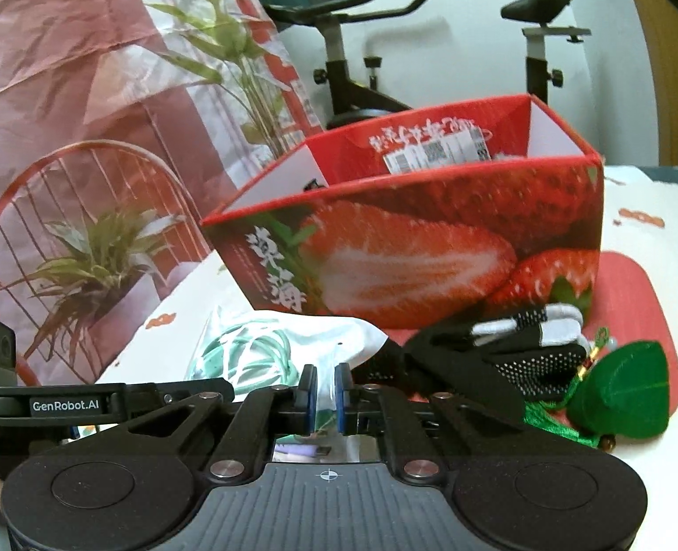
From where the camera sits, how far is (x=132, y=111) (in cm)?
41.1

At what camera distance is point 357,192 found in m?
0.194

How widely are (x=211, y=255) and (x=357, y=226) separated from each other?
42.2 centimetres

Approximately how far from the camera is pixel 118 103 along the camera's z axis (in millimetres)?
386

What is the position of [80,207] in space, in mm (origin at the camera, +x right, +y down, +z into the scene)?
(-361, -103, 351)

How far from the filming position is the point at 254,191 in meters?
0.326

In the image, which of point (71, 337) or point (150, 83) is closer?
point (71, 337)

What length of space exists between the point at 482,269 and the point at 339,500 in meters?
0.175

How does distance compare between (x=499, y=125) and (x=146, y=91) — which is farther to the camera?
(x=146, y=91)

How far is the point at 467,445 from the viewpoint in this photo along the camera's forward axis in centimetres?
6.2

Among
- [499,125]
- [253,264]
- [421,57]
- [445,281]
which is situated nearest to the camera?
[445,281]

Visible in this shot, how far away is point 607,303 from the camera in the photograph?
192 mm

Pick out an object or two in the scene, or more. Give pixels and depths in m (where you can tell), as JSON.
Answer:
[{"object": "coiled green cable", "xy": [252, 352]}, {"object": "black dotted gloves", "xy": [509, 361], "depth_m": 0.159}, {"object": "open red strawberry box", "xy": [429, 260], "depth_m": 0.205}, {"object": "green tasselled sachet", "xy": [623, 392]}, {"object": "clear plastic bag", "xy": [336, 339]}, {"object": "exercise bike", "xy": [354, 87], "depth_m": 0.853}]

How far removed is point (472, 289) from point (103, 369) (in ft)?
1.575

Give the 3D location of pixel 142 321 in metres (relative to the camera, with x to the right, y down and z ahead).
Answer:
(-0.303, 0.068, 0.443)

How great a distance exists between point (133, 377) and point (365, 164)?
39.9 cm

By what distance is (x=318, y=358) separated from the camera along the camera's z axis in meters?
0.175

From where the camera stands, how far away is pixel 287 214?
0.224m
